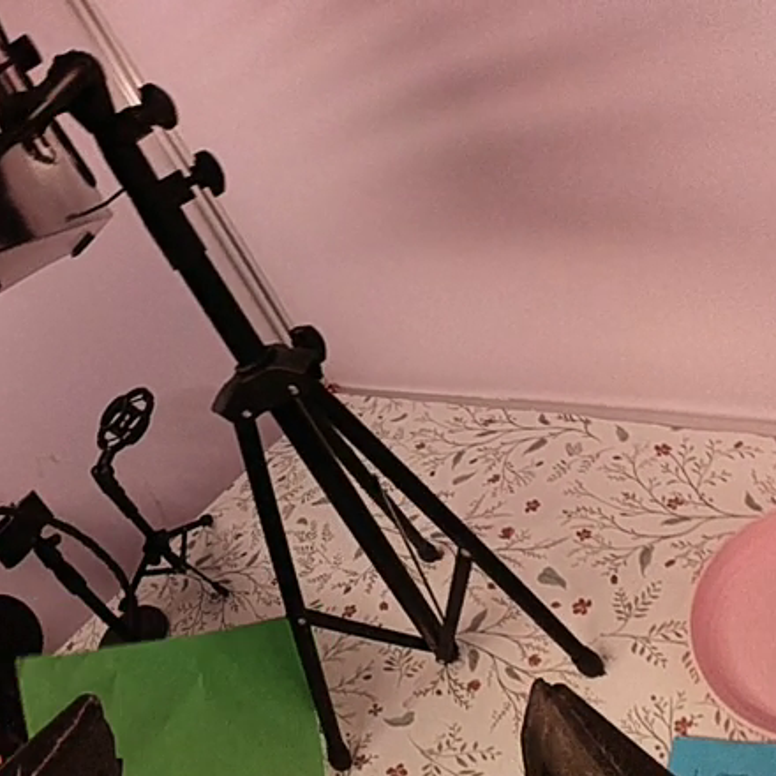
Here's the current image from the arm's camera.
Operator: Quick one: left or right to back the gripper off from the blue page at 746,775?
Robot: left
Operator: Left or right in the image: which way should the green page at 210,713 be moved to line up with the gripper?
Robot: right
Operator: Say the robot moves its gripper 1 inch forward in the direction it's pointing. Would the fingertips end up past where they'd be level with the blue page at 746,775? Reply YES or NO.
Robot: NO
